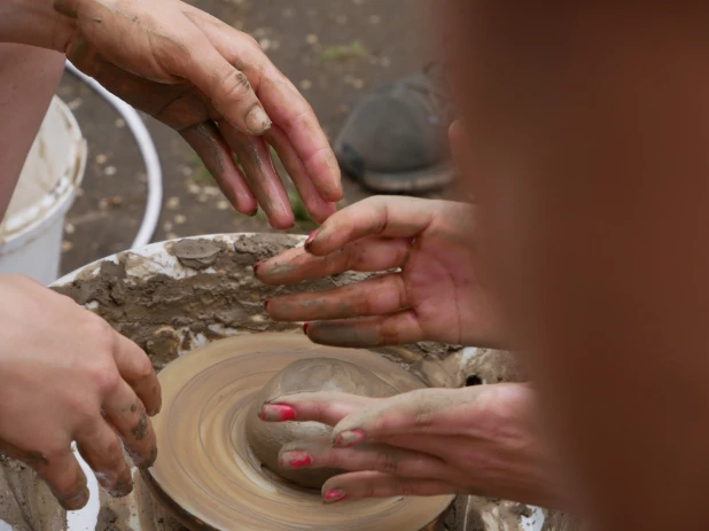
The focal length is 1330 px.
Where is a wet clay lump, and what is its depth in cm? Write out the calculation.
Position in the image: (306, 430)
Opposite edges: (258, 458), (353, 364)
Apparent span = sqrt((353 - 258)^2 + (458 - 364)^2) = 134 px
Actual span: about 7.6 cm
Depth = focal length * actual span / apparent span = 1330 * 7.6 / 134 = 75.4 cm
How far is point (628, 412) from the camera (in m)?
0.467
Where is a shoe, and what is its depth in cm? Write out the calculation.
Position in the image: (400, 135)
Opposite edges: (363, 185), (443, 72)
Apparent span = sqrt((443 - 363)^2 + (185 - 72)^2) = 138 px
Actual span: about 13.7 cm
Depth = focal length * actual span / apparent span = 1330 * 13.7 / 138 = 132.0 cm
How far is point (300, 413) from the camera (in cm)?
70.8
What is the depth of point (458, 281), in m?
0.820
